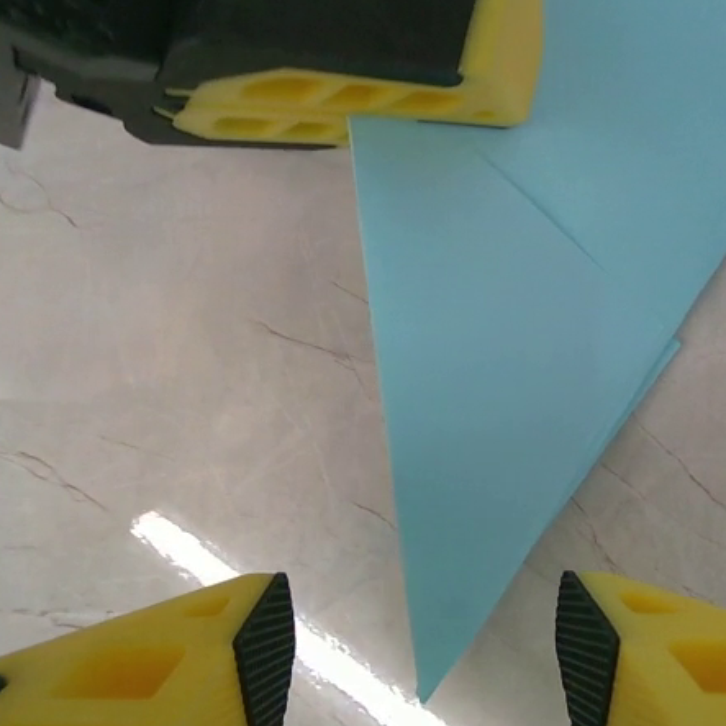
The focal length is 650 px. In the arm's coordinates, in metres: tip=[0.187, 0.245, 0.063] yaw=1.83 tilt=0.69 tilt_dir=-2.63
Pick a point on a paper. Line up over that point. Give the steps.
Paper: pixel (689, 81)
Where the gripper would land: (464, 571)
Offset right in the picture ≈ 0.056 m
Offset up in the picture ≈ 0.111 m
Picture right, in the arm's axes = (cos(yaw), sin(yaw)) = (cos(1.83), sin(1.83)) = (-0.256, 0.967)
Picture up, in the arm's axes = (-sin(yaw), cos(yaw)) = (-0.967, -0.256)
Move = offset right × picture right + offset up × picture up = 0.056 × (-0.256, 0.967) + 0.111 × (-0.967, -0.256) = (-0.122, 0.026) m
New position = tip + move = (0.187, 0.245) + (-0.122, 0.026) = (0.065, 0.271) m
Length of the move = √((-0.122)² + 0.026²) = 0.125 m
Already lined up (within 0.02 m)? 0.125 ≥ 0.02, so no
